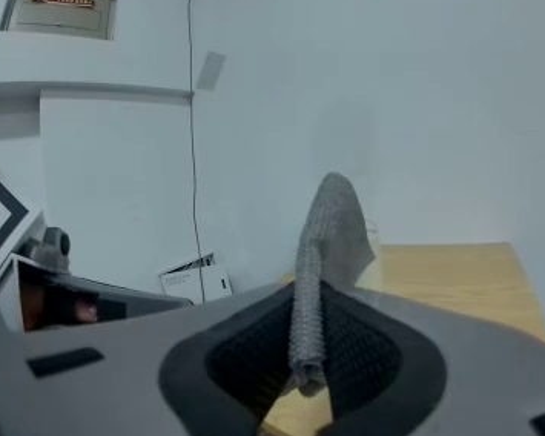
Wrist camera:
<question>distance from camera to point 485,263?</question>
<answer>The distance from the camera to point 485,263 is 16.8 in.</answer>
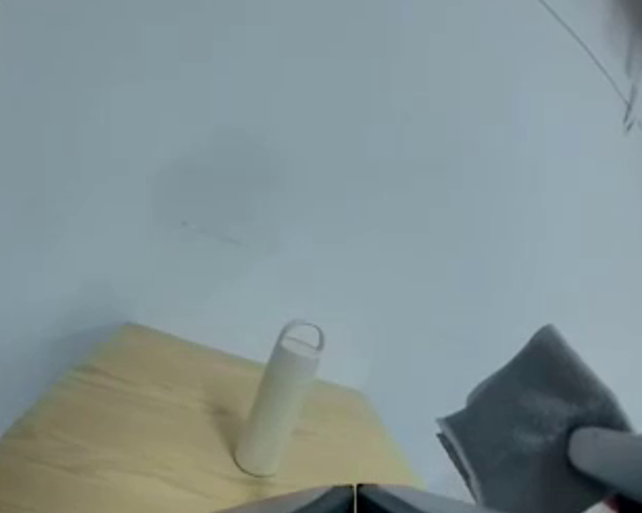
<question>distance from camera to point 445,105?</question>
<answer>The distance from the camera to point 445,105 is 29.9 in.</answer>
